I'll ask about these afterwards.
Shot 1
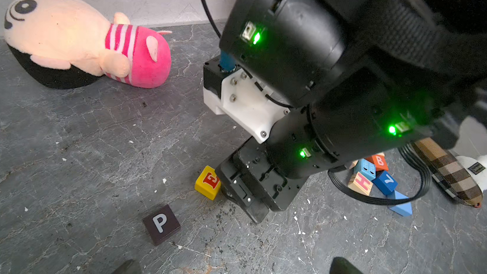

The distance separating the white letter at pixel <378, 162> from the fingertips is 371 mm.
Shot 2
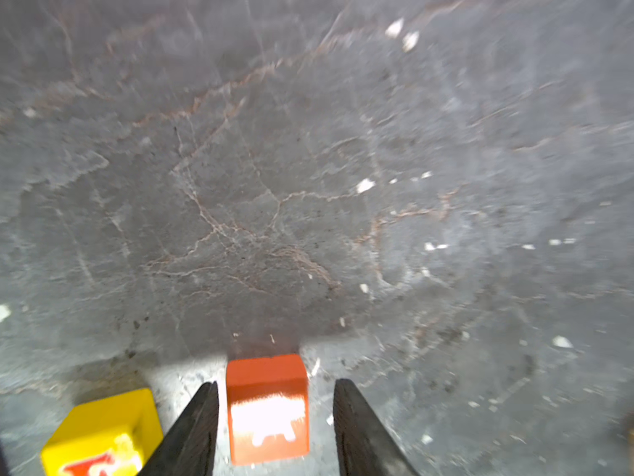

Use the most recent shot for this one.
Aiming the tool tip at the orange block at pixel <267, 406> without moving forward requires 3 mm left and 6 mm down.
